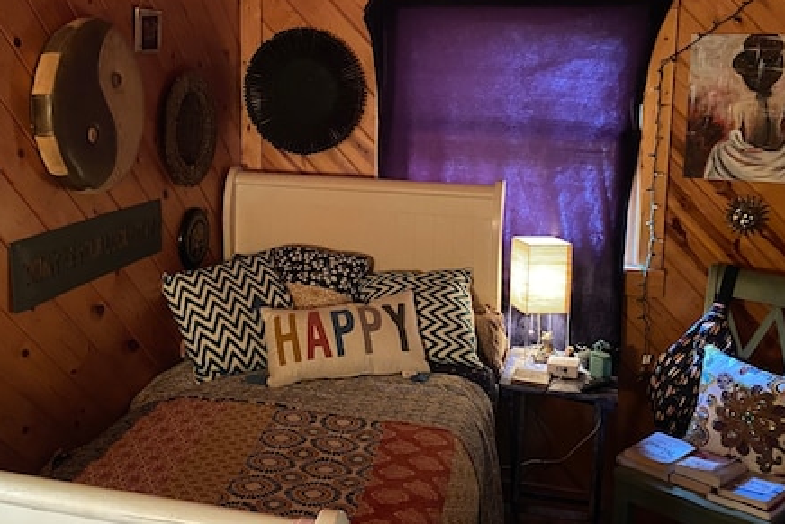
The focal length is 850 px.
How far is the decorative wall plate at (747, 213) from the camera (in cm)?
298.8
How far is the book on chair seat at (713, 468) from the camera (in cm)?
253.5
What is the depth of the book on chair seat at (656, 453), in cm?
264.5
